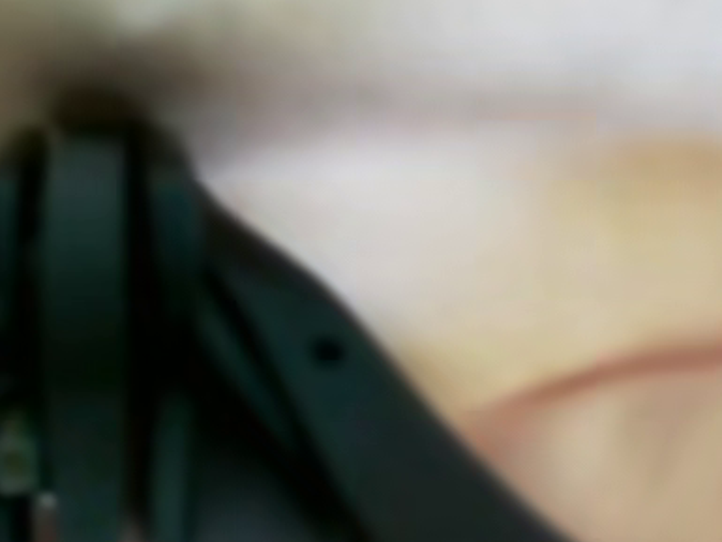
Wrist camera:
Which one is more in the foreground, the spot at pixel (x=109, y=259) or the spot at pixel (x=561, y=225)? the spot at pixel (x=109, y=259)
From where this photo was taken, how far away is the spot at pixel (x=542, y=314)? ~5.1 in
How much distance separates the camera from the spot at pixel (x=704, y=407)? ~5.4 in
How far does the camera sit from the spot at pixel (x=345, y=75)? ~4.9 in
